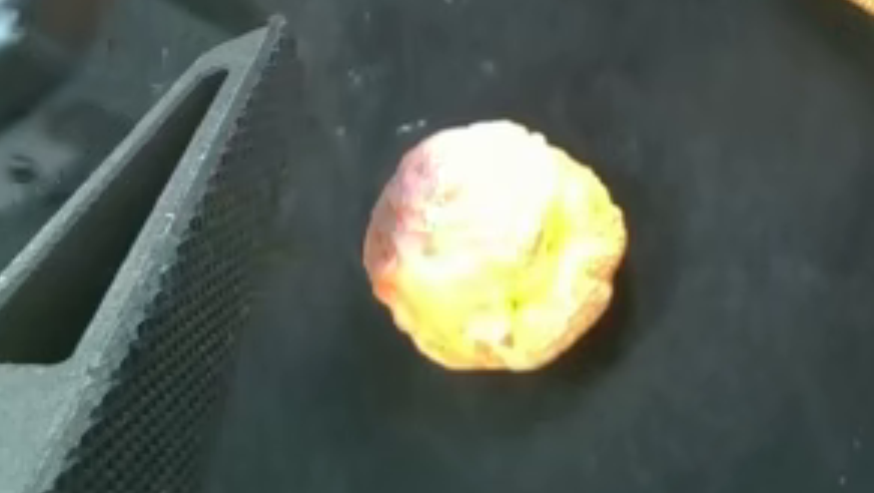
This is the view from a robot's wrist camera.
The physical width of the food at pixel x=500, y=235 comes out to 7.4 cm.
